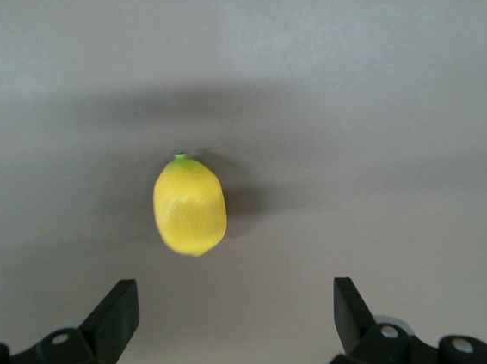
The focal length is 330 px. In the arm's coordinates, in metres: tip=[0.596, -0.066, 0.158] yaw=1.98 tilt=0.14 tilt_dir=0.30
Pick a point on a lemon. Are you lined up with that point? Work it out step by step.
Lemon: pixel (188, 197)
Spot straight below the gripper: (248, 180)
Error right in the image ≈ -0.047 m
Error up in the image ≈ 0.003 m
Image right, in the arm's axes = (cos(yaw), sin(yaw)) = (cos(1.98), sin(1.98)) = (-0.398, 0.917)
Image up, in the arm's axes = (-sin(yaw), cos(yaw)) = (-0.917, -0.398)
Move = error right × image right + error up × image up = -0.047 × (-0.398, 0.917) + 0.003 × (-0.917, -0.398) = (0.016, -0.044) m
Goal = tip + move = (0.596, -0.066) + (0.016, -0.044) = (0.612, -0.110) m
Length of the move = √(0.016² + (-0.044)²) = 0.047 m
Lined up (within 0.02 m)? 0.047 ≥ 0.02, so no
